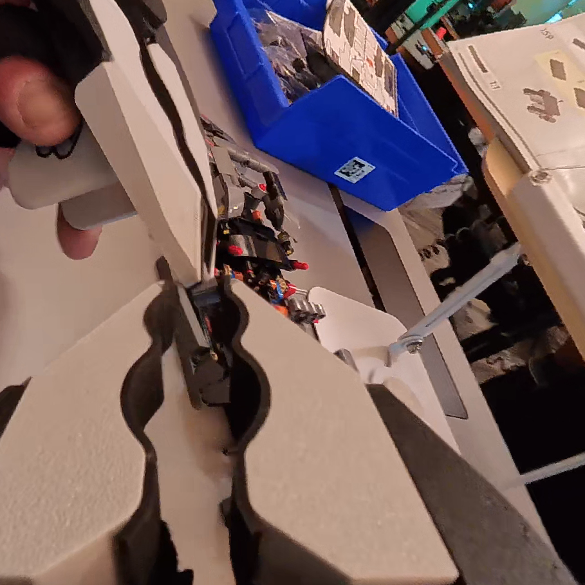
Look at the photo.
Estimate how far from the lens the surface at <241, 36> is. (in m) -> 0.540
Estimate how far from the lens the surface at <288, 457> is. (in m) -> 0.079
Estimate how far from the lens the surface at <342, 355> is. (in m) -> 0.402
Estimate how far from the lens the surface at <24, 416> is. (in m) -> 0.078
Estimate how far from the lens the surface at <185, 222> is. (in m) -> 0.149
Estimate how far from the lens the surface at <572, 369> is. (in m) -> 1.276
